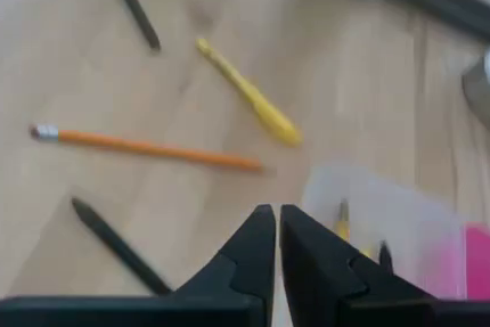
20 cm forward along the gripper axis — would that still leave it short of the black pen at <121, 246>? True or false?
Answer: false
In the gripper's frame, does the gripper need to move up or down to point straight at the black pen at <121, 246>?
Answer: down
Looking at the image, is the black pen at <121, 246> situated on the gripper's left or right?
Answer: left
